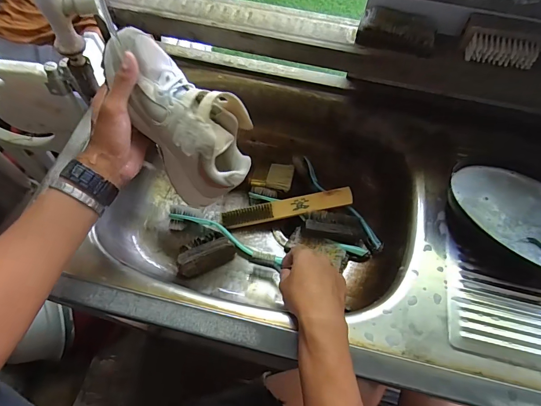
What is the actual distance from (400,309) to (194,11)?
0.51 metres

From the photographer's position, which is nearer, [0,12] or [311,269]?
[311,269]

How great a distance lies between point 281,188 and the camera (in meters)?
0.61

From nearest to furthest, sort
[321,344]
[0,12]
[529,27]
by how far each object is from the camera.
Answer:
[321,344]
[529,27]
[0,12]

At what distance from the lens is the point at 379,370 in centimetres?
38.3

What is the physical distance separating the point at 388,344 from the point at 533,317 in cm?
18.9

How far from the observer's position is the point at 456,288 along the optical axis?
1.471 ft

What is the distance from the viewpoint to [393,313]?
42.9 centimetres

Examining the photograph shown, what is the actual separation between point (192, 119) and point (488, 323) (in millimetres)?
440

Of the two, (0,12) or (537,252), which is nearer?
(537,252)

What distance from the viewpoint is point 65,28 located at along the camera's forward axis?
478 mm

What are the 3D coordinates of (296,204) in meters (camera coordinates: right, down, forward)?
(0.046, 0.003, 0.601)

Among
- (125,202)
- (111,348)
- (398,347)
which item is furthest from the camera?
(111,348)

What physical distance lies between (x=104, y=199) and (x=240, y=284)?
0.26 m

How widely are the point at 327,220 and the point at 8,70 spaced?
727 mm

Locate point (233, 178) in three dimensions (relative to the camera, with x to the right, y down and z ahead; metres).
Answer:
(-0.048, -0.032, 0.447)

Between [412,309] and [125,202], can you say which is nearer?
[412,309]

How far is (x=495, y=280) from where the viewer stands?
456mm

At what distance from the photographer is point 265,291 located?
0.56 meters

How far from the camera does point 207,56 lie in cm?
62.7

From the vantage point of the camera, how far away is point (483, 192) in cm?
48.8

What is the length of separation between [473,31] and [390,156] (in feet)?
0.65

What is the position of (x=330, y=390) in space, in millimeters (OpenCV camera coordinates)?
(59, 187, 341)
